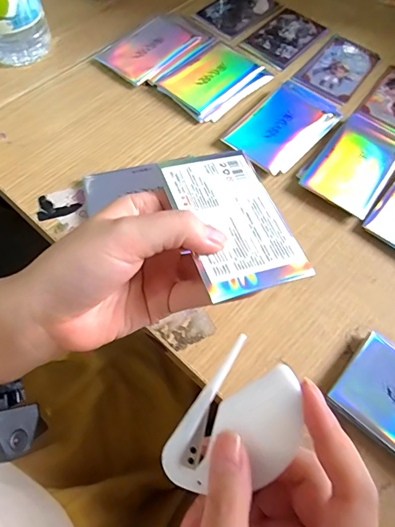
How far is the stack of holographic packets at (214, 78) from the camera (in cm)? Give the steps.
Edge pixels: (157, 87), (272, 76)
Actual size ≈ 11.4 cm
Size in the image = sqrt((272 - 157)^2 + (87 - 76)^2) = 116 px
Focal length ≈ 400 px
Depth = focal length * actual size / size in the image = 400 * 11.4 / 116 = 39.3 cm
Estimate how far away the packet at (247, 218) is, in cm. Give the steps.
Edge pixels: (207, 155), (263, 289)
Actual size ≈ 8.0 cm
Size in the image = sqrt((263 - 207)^2 + (289 - 155)^2) = 145 px
Depth = focal length * actual size / size in the image = 400 * 8.0 / 145 = 22.1 cm
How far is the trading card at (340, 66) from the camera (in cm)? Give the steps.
Edge pixels: (355, 43), (315, 93)
Actual size ≈ 6.6 cm
Size in the image = sqrt((355 - 315)^2 + (93 - 43)^2) = 64 px
Depth = focal length * actual size / size in the image = 400 * 6.6 / 64 = 41.2 cm
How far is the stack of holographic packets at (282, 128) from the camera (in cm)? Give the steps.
Edge pixels: (249, 160), (317, 95)
Actual size ≈ 8.7 cm
Size in the image = sqrt((317 - 249)^2 + (160 - 95)^2) = 94 px
Depth = focal length * actual size / size in the image = 400 * 8.7 / 94 = 37.0 cm
